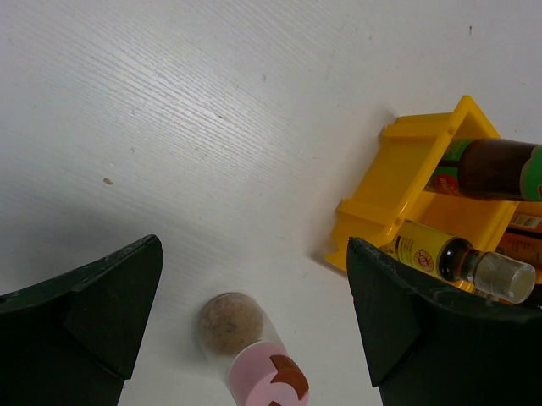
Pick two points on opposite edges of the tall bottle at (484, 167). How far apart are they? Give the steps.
Actual span: about 4.8 cm
Edge pixels: (483, 199), (485, 139)
Span in the image = sqrt((485 - 483)^2 + (199 - 139)^2) = 60 px
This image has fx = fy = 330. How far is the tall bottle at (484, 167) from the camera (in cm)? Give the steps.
Distance = focal length * actual span / span in the image = 330 * 4.8 / 60 = 26.4 cm
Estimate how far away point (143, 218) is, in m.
0.263
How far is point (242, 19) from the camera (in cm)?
26.8
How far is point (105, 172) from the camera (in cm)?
24.7
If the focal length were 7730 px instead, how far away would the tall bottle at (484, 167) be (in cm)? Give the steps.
Distance = focal length * actual span / span in the image = 7730 * 4.8 / 60 = 618.4 cm
